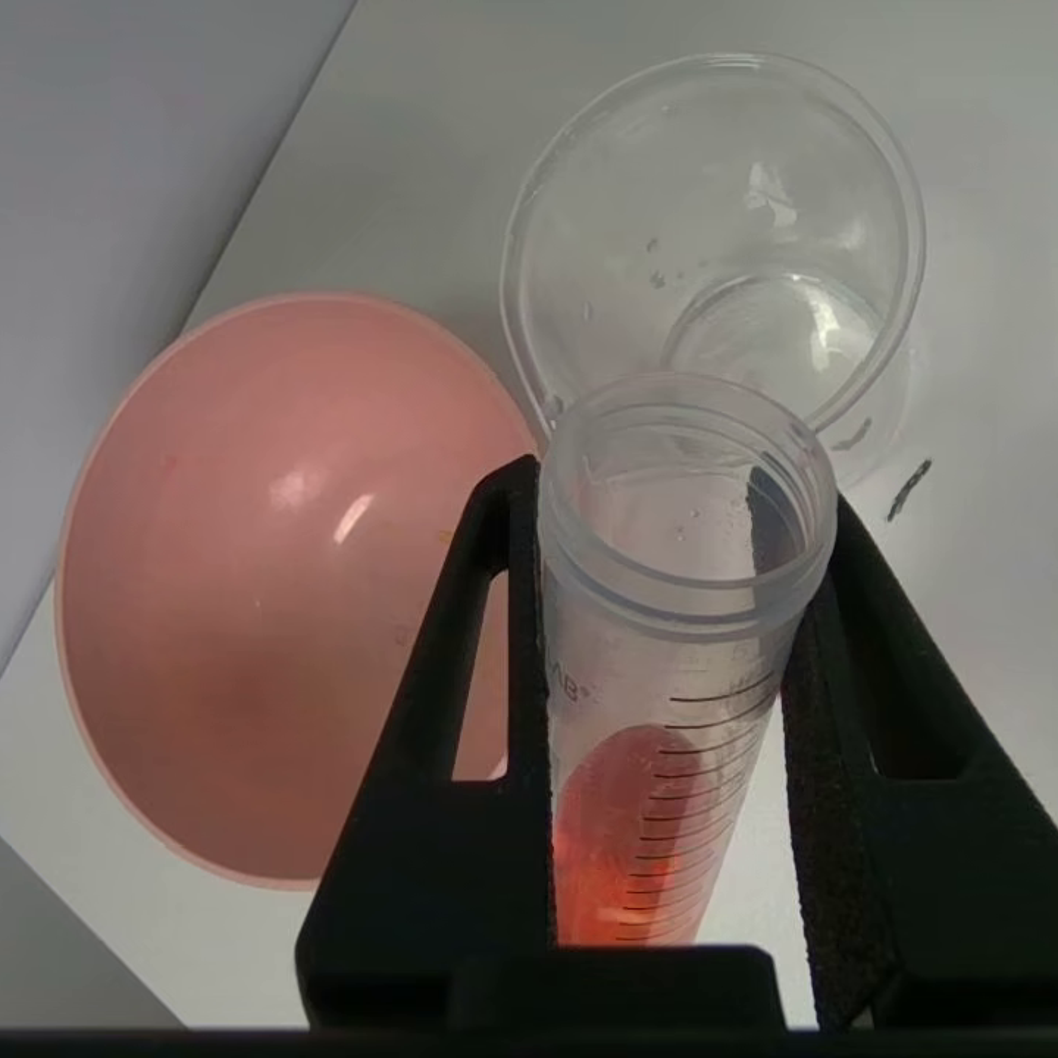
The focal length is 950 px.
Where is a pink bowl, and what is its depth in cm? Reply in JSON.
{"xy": [303, 443], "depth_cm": 28.6}
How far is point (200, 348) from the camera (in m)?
0.25
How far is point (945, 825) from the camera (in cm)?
7.2
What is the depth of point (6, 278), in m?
0.28
